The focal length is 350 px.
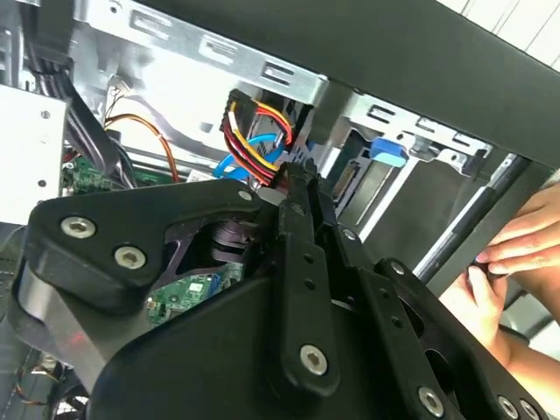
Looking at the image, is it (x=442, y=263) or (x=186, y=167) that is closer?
(x=442, y=263)

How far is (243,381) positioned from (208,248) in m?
0.053

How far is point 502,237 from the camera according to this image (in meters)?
0.409

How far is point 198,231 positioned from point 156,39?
0.064 meters

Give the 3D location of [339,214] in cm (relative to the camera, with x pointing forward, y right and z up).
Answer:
(19.0, 3.3, -0.3)

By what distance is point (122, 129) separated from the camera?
287mm

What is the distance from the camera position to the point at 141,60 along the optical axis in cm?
26.4

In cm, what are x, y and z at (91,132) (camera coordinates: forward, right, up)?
(16.3, -8.8, 3.6)

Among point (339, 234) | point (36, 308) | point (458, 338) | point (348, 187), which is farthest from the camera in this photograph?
point (348, 187)

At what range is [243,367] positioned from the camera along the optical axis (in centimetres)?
6.3

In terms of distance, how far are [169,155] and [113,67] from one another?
82mm

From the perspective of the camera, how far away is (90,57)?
205 millimetres

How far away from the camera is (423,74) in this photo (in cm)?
13.1

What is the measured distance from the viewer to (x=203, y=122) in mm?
302

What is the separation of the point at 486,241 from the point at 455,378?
0.423ft

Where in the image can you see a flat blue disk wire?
[231, 161]

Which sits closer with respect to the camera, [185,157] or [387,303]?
[387,303]

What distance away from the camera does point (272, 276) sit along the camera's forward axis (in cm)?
8.7
